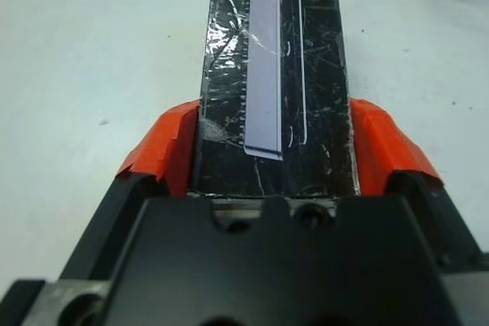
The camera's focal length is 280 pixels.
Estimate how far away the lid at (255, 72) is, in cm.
11.4
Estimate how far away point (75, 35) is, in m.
0.160
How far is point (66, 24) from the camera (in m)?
0.164
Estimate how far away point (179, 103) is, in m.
0.141
